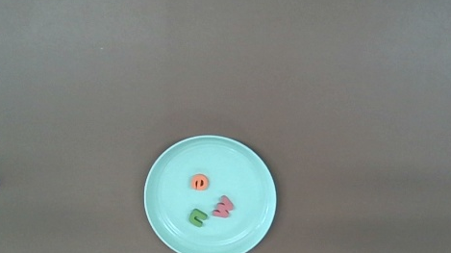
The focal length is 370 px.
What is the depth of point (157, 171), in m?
0.557
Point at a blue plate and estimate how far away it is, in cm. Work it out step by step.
Position in the image: (238, 174)
Opposite edges: (144, 198), (275, 198)
Size in pixels = 275 − 144 = 131 px
Physical size ≈ 19.7 cm
Distance = focal length × physical size ÷ size in pixels = 370 × 19.7 ÷ 131 = 55.6 cm
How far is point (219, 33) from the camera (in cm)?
52.1
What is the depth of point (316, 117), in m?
0.546
